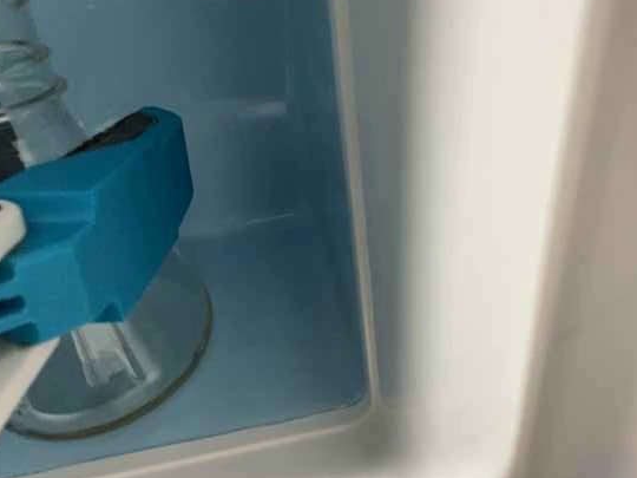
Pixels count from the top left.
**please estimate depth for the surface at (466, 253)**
Close to 6.3 centimeters.

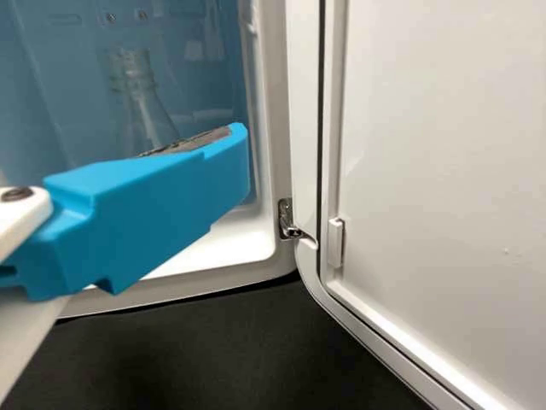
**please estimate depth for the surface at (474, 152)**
Close to 14.2 centimeters.

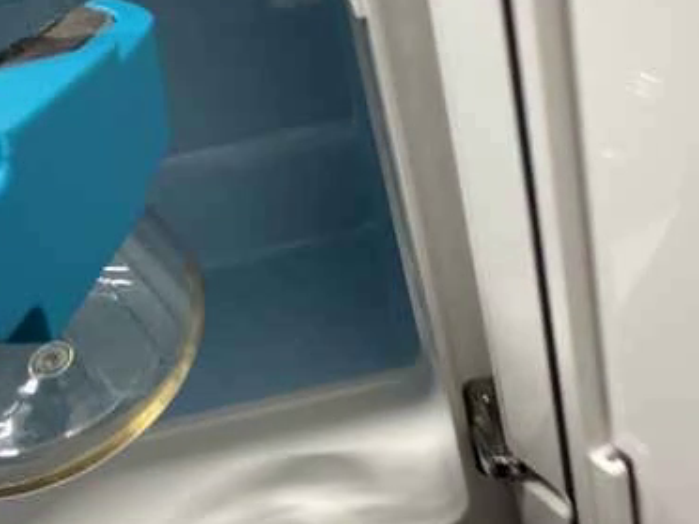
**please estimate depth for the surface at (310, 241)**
Close to 43.3 centimeters.

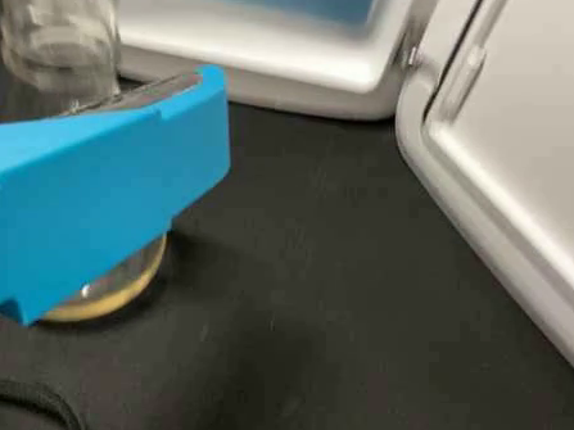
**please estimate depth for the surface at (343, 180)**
Close to 34.3 centimeters.

